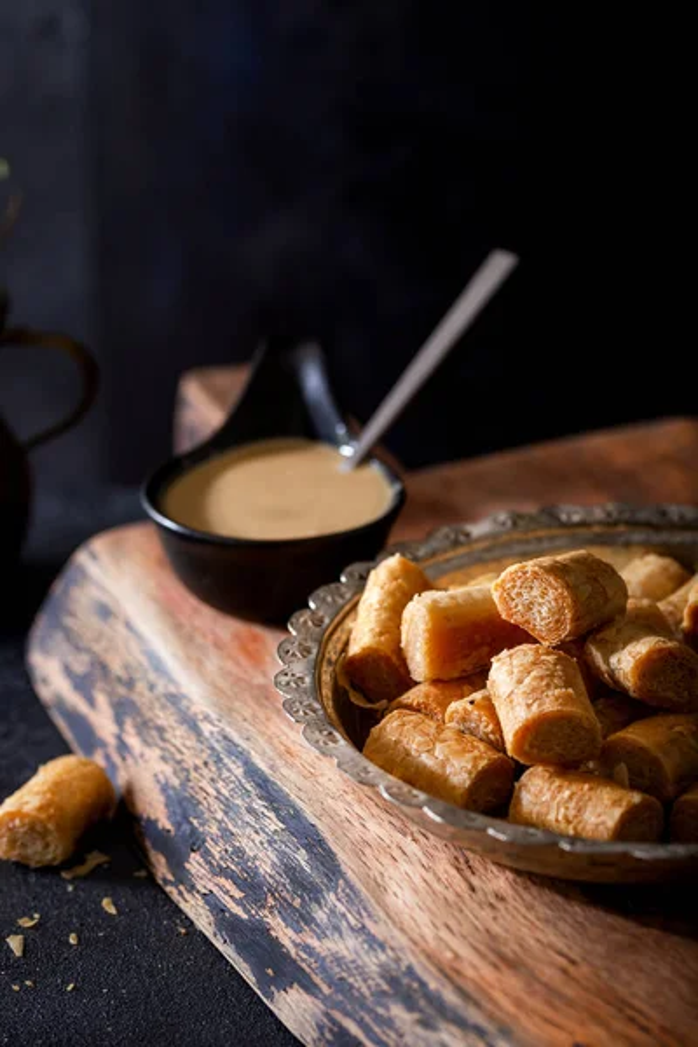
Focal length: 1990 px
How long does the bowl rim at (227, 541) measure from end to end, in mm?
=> 92 mm
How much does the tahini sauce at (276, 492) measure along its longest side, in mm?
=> 81 mm
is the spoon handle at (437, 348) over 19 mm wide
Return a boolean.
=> false
